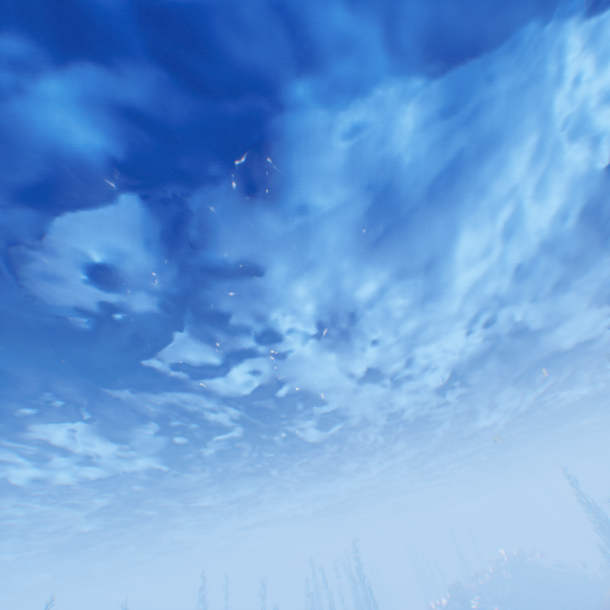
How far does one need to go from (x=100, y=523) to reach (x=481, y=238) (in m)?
34.1

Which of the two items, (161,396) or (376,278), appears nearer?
(376,278)

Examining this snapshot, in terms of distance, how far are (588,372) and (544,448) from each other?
79.6ft

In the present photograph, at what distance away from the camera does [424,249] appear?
390 inches

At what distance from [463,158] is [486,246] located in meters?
3.69

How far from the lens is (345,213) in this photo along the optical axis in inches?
330

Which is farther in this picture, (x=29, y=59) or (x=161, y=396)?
(x=161, y=396)

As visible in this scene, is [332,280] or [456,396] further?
[456,396]

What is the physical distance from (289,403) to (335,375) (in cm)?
317

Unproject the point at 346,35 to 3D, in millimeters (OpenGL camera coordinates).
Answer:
(768, 4990, -5652)

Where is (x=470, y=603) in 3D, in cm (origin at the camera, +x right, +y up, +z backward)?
(1289, -2330, -2378)

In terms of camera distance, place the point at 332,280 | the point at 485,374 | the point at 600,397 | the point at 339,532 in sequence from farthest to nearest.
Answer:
the point at 339,532 → the point at 600,397 → the point at 485,374 → the point at 332,280

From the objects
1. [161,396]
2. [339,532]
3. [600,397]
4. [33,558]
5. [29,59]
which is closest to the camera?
[29,59]

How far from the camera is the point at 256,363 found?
42.0 ft

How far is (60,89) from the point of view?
5430 millimetres

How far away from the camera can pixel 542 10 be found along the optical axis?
5938 millimetres

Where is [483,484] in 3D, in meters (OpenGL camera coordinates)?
(30.18, -30.34, -51.50)

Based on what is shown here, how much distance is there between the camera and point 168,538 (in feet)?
114

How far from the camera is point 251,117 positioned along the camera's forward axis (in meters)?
6.31

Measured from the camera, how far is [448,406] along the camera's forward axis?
68.6ft

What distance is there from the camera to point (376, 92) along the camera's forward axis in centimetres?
642

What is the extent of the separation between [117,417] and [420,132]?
52.2 feet

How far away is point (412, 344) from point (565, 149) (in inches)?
341
